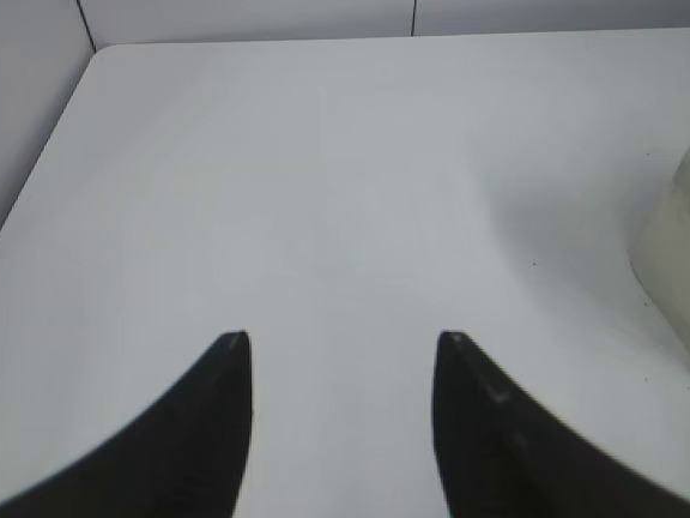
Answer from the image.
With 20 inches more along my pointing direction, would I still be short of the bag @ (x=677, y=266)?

no

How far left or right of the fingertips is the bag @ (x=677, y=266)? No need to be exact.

9 inches to the right

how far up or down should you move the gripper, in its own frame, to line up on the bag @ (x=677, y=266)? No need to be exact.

4 inches down

